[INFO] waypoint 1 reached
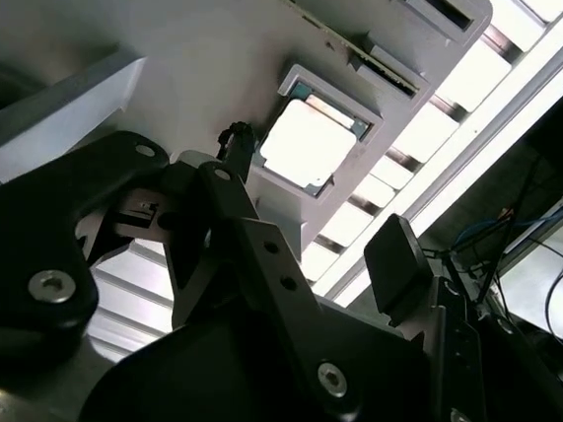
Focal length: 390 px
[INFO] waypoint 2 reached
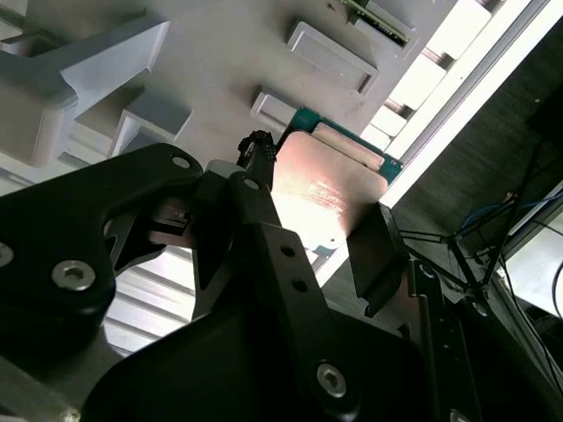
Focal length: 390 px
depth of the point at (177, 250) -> About 343mm from the camera.
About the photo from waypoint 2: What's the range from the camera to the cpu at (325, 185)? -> Its depth is about 146mm.
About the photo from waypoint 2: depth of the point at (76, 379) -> 62mm or so.
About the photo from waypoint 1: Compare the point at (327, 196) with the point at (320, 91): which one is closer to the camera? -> The point at (320, 91) is closer.
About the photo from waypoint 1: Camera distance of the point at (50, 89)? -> Maybe 148mm.
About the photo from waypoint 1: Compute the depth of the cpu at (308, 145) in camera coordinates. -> Around 215mm.
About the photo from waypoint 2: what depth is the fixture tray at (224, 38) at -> 240mm, roughly.
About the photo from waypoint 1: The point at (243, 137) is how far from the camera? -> Somewhere near 143mm.
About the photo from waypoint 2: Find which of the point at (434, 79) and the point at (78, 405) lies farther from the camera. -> The point at (434, 79) is the more distant one.
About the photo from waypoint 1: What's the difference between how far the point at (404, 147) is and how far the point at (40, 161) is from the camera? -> Just about 94mm.
